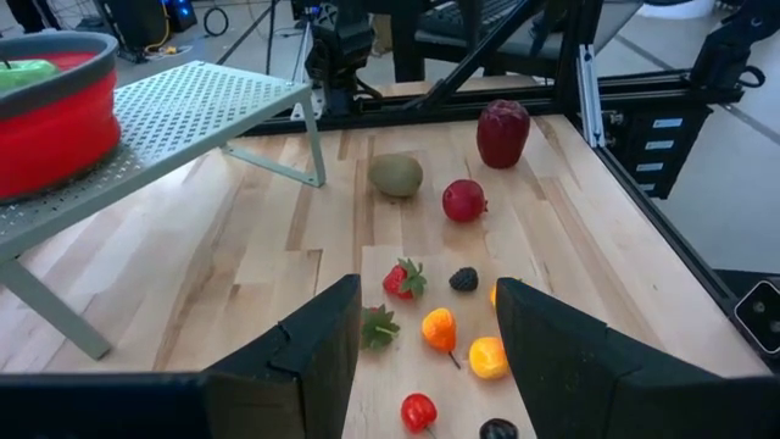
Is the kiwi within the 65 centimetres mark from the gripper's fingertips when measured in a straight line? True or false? true
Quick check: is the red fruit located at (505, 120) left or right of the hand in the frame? right
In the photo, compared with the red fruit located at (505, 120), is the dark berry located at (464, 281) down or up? down
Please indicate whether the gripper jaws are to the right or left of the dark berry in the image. left
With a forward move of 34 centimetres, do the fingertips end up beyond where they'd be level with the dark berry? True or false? true
